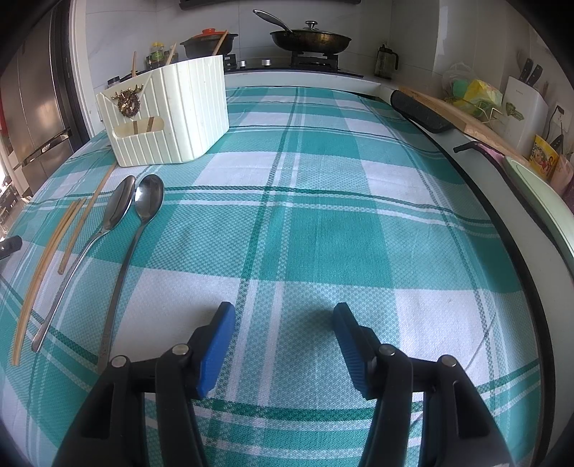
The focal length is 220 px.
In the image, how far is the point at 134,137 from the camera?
0.679 ft

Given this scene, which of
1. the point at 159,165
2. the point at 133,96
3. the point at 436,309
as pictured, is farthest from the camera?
the point at 159,165

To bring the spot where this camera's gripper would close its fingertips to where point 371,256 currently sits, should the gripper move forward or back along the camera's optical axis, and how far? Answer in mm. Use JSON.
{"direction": "forward", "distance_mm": 20}

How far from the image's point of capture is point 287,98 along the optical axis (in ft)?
1.457

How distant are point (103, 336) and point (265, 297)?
12.0 centimetres

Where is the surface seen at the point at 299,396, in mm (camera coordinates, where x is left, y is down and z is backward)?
(-8, 75, -94)

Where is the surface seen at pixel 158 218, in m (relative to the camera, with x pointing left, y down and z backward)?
(0.113, -0.027, -0.175)

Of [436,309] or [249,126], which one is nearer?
[436,309]

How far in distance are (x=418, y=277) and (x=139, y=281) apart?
0.661ft

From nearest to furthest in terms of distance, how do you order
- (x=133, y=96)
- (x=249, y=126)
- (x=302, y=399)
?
(x=302, y=399)
(x=133, y=96)
(x=249, y=126)

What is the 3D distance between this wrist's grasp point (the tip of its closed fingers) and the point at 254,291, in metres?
0.021

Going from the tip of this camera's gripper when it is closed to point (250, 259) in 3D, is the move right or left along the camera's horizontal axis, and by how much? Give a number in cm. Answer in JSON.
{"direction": "left", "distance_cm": 2.3}

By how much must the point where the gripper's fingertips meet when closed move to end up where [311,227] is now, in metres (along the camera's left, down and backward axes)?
(-0.020, -0.052, -0.038)

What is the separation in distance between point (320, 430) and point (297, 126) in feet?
1.184

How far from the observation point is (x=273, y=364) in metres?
0.105

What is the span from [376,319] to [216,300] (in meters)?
0.098

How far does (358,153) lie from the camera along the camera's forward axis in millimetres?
250

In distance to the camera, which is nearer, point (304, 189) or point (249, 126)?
point (304, 189)

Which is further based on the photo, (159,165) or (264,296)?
(159,165)

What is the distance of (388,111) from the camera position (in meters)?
0.428

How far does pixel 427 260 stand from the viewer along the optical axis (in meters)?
0.147

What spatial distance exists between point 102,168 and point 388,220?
41.5 centimetres

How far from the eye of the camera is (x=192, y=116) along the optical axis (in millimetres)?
202

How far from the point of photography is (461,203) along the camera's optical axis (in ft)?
0.651

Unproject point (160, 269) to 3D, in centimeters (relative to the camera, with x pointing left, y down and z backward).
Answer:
(8.9, 1.5, -14.1)

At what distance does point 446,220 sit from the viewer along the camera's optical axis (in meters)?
0.177

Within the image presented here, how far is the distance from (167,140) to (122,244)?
5.35 inches
